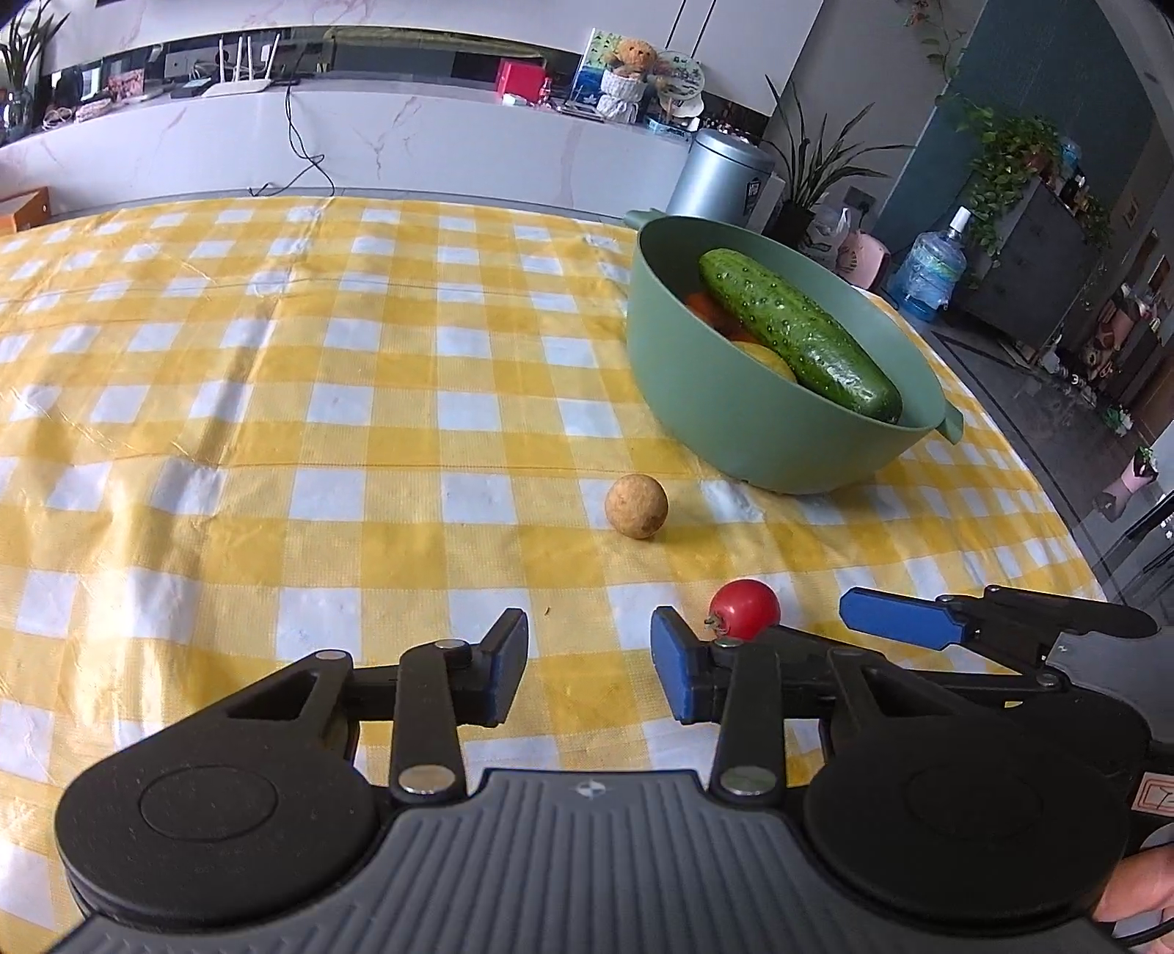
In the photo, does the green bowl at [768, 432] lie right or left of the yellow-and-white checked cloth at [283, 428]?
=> right
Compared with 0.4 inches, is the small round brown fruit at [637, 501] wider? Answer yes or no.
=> yes
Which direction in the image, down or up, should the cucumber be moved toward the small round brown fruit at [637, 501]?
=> down
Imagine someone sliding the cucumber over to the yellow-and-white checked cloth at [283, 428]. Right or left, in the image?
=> left
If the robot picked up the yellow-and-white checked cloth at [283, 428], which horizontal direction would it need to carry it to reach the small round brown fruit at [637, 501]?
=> right
